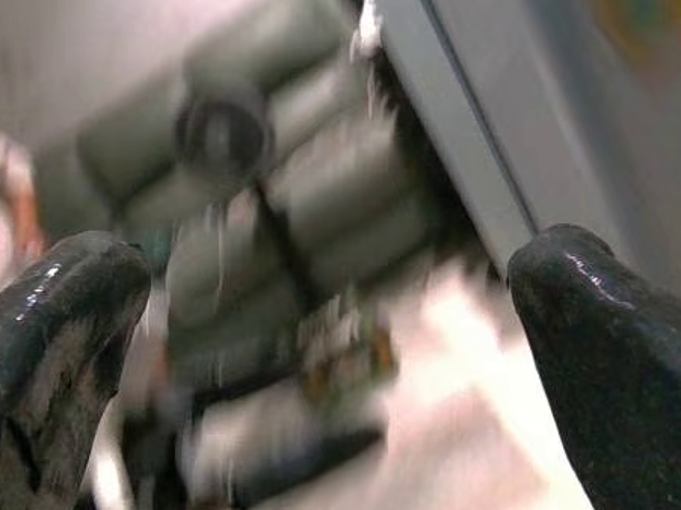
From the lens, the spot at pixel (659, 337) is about 69 millimetres away.
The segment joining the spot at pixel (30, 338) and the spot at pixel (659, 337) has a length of 69 millimetres.
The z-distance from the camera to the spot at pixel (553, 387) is 91 millimetres.
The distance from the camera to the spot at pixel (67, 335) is 71 millimetres.
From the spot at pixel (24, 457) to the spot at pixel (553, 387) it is 71 millimetres.
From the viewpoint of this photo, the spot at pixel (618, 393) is 74 millimetres away.
